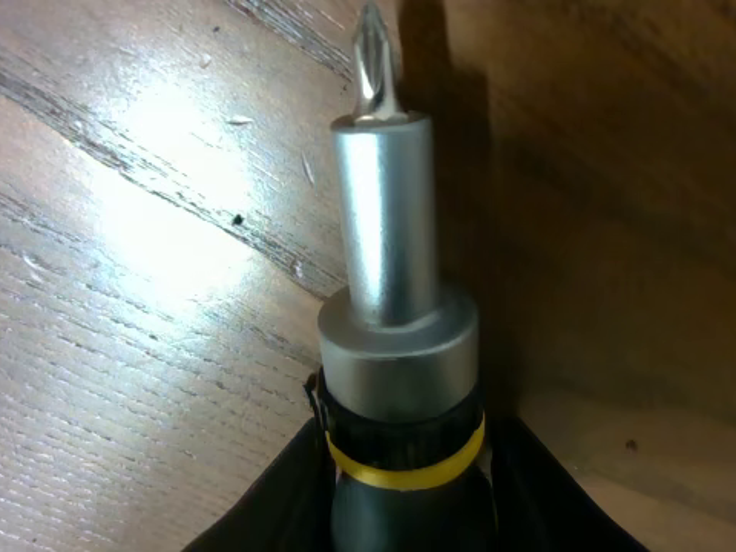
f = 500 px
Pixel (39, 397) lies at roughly 4.2 inches from the camera.
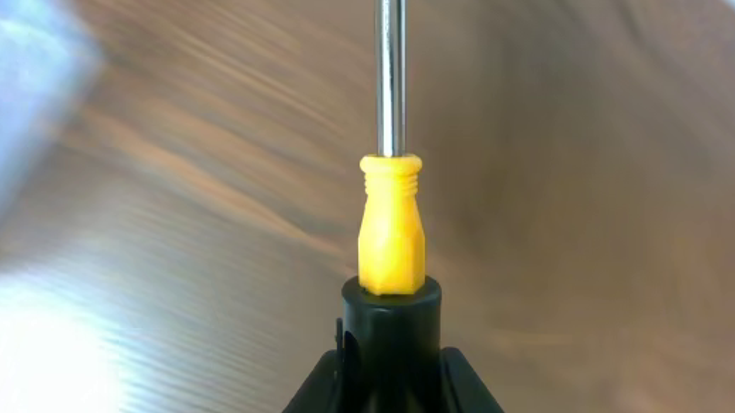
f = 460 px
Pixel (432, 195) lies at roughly 11.9 inches from the camera.
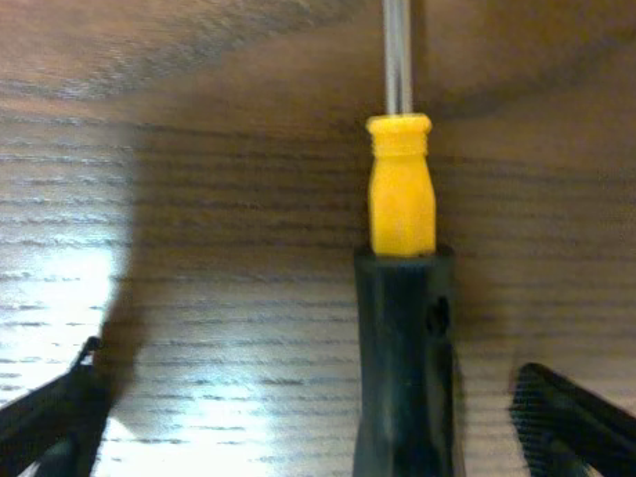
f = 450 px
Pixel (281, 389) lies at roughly 3.8 inches from the camera.
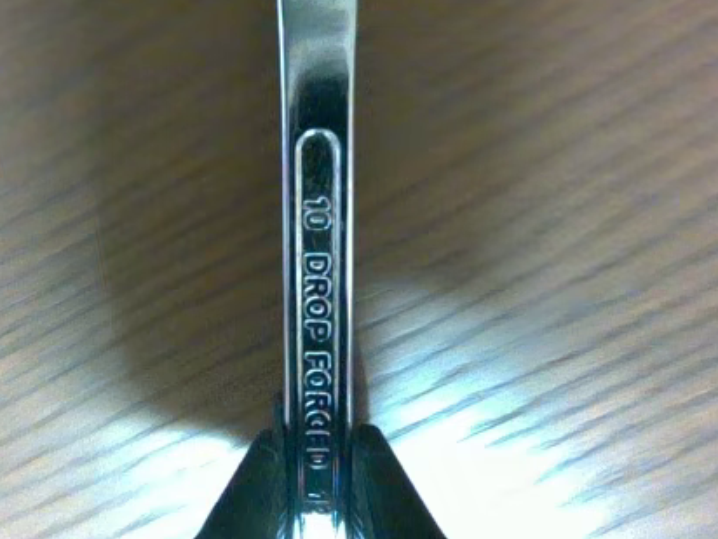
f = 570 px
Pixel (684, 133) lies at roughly 3.4 inches from the camera.
